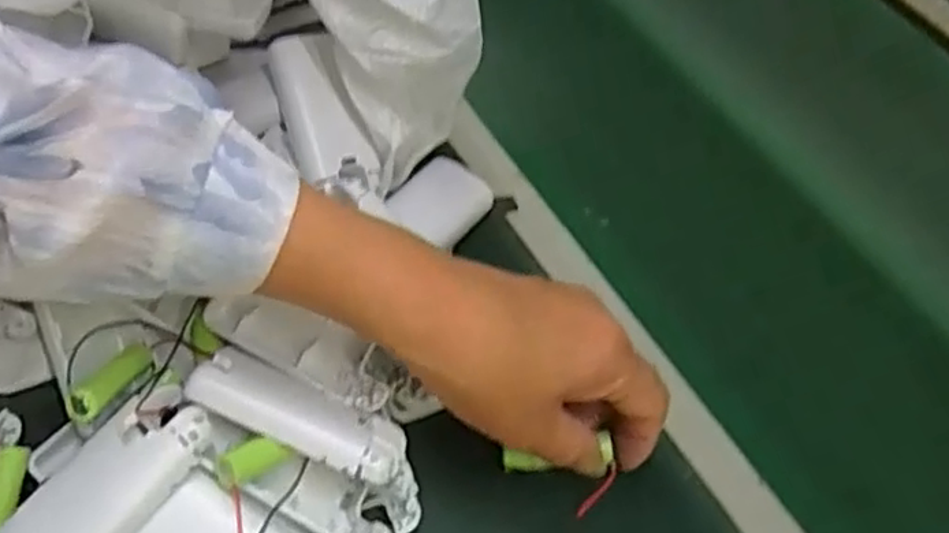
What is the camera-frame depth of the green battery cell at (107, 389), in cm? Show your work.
Opposite edges: (73, 413), (152, 350)
Real span parallel to the image plane ~ 4.4 cm
Apparent span = sqrt((152 - 73)**2 + (413 - 350)**2) = 101 px
Focal length ~ 820 px
Distance from the camera = focal length * real span / apparent span = 820 * 4.4 / 101 = 35.7 cm
